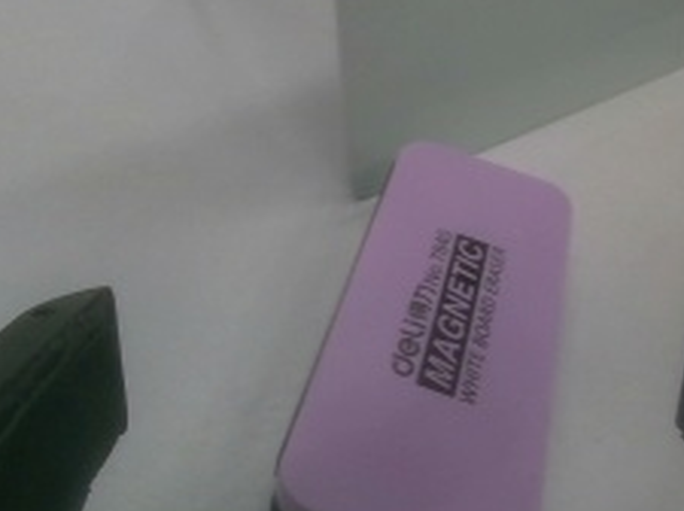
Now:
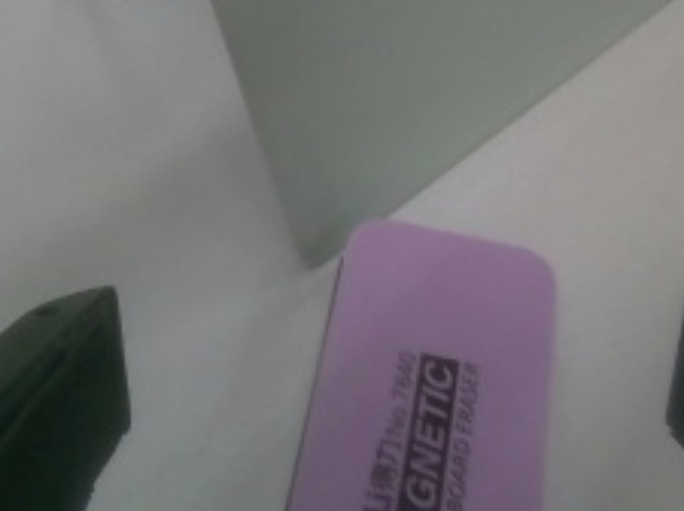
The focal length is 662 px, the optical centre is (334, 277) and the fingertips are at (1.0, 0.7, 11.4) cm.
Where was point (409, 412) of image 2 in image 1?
[444, 271]
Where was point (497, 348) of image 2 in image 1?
[522, 241]
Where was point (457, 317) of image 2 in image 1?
[489, 215]
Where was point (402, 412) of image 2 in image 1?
[438, 269]
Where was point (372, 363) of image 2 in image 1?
[413, 233]
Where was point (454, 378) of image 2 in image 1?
[484, 255]
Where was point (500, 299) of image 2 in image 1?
[526, 209]
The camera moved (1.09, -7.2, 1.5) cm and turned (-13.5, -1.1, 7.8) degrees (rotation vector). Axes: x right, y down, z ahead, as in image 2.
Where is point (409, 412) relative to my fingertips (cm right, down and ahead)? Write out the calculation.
Same point in image 1: (444, 271)
Lens distortion: small
Without the rotation = (444, 271) rotated by (13.5, 1.1, -7.8) degrees = (448, 95)
Shift in y = 95 - 412 = -317 px
Pixels from centre = 95 - 277 = -182 px
Depth = (focal length · move down - pixels from centre · move ahead) / shift = (662 · (-7.2) - (-182) · 1.5) / (-317) = (-4766.4 - (-273)) / (-317) = -4493.4 / (-317) = 14.2 cm
Right of the camera = (x - centre x) · depth / focal length = (409 - 334) · 14.2 / 662 = 1.6 cm
Down from the camera = (y - centre y) · depth / focal length = (412 - 277) · 14.2 / 662 = 2.9 cm
From the fingertips = (right, down, depth) - fingertips = (1.6, 2.9, 14.2) - (1.0, 0.7, 11.4) = (0.6, 2.2, 2.8) cm
Between the fingers? no
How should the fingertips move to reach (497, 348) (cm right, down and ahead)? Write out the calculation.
Same point in image 1: (522, 241)
Lens distortion: small
Without the rotation = (522, 241) rotated by (13.5, 1.1, -7.8) degrees = (527, 51)
Shift in y = 51 - 348 = -297 px
Pixels from centre = 51 - 277 = -226 px
Depth = (focal length · move down - pixels from centre · move ahead) / shift = (662 · (-7.2) - (-226) · 1.5) / (-297) = (-4766.4 - (-339)) / (-297) = -4427.4 / (-297) = 14.9 cm
Right of the camera = (x - centre x) · depth / focal length = (497 - 334) · 14.9 / 662 = 3.7 cm
Down from the camera = (y - centre y) · depth / focal length = (348 - 277) · 14.9 / 662 = 1.6 cm
From the fingertips = (right, down, depth) - fingertips = (3.7, 1.6, 14.9) - (1.0, 0.7, 11.4) = (2.7, 0.9, 3.5) cm
Between the fingers? no
